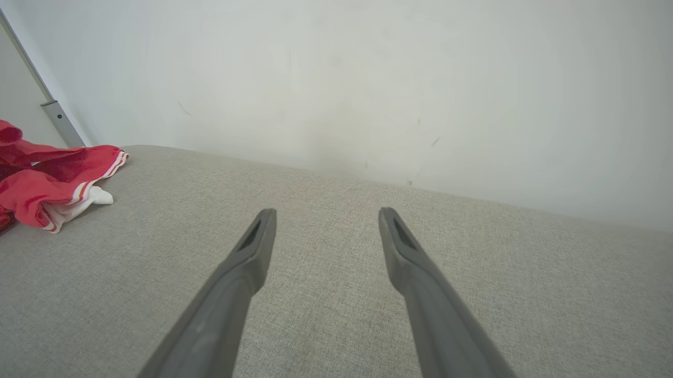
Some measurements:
Can you tell how far the garment seen at (53,184) is from the camera? In inches, please. Digits only.
11.1
Is the pale wall seen at (368,79) more remote from the camera than point (128,59)?
No.
Is the camera closer to point (198,265) than to point (465,126)?
Yes.
The garment seen at (53,184) is how far from the pale wall seen at (368,79)? In inches, please. Digits only.
17.0
Please estimate how far point (541,348) lies from point (465,126). In inches, please. Digits only.
12.4
